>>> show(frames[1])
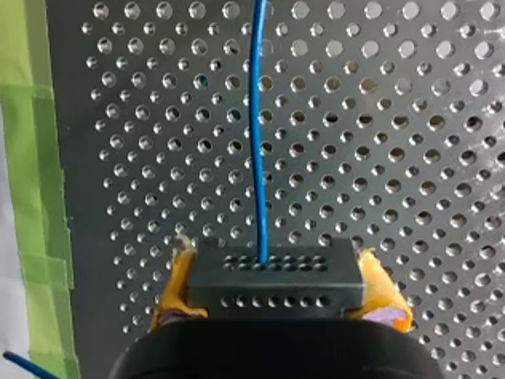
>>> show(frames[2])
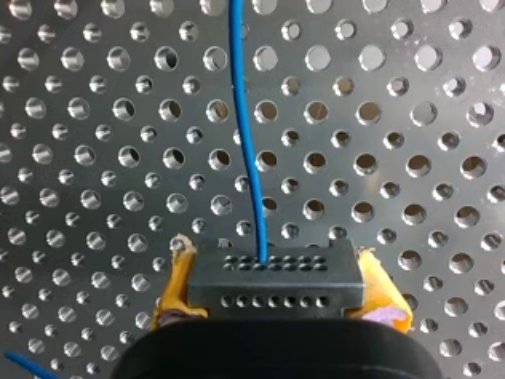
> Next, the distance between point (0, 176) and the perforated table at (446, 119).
19.2 cm.
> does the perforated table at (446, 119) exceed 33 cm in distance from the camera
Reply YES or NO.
NO.
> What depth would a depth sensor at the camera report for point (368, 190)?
19.3 cm.
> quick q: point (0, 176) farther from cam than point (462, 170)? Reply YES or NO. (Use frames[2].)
YES.
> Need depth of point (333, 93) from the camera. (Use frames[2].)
18.5 cm.
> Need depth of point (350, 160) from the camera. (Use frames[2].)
19.1 cm.
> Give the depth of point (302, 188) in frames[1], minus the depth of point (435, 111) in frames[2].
12.6 cm.
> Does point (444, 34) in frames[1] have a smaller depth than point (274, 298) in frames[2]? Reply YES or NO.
NO.
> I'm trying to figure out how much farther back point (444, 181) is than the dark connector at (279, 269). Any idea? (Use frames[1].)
16.2 cm.
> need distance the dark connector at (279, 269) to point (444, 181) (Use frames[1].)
19.7 cm.
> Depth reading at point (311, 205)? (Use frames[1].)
30.9 cm.
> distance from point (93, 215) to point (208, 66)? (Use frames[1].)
13.7 cm.
